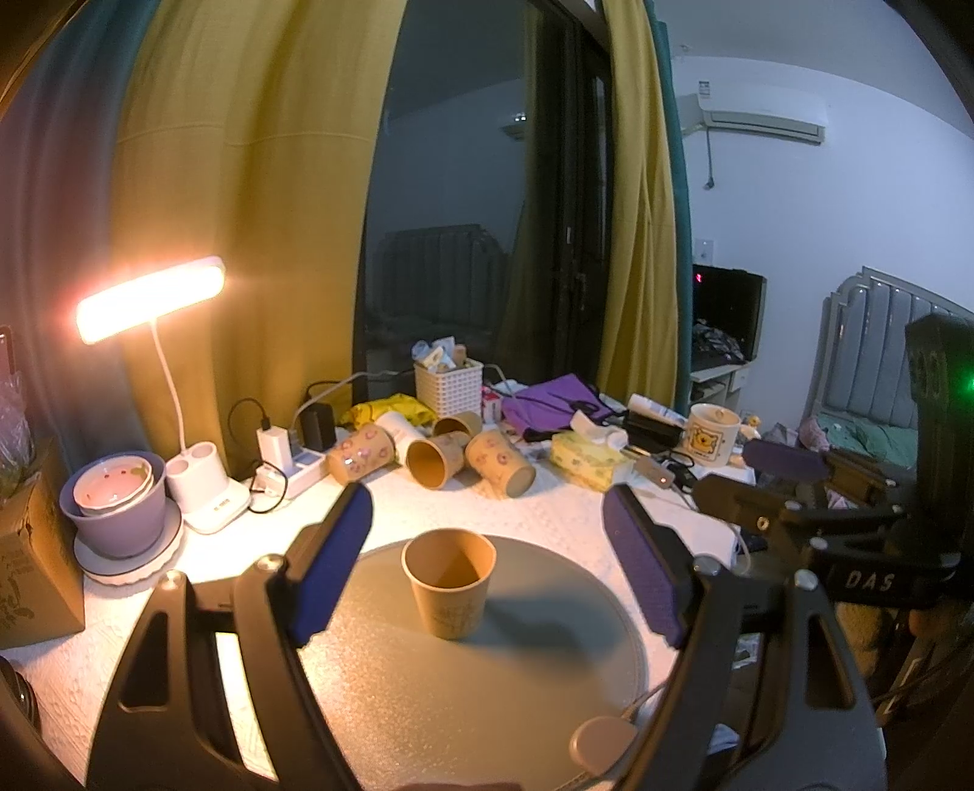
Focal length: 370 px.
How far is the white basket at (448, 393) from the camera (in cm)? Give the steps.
Actual span: about 11.9 cm
Edges: (416, 391), (481, 385)
Span in pixels = sqrt((481 - 416)^2 + (391 - 385)^2) = 65 px
Distance from the camera = focal length * actual span / span in pixels = 370 * 11.9 / 65 = 67.7 cm
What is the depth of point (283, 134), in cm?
34.7
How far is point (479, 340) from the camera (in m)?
1.23
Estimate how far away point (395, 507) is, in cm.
45.9
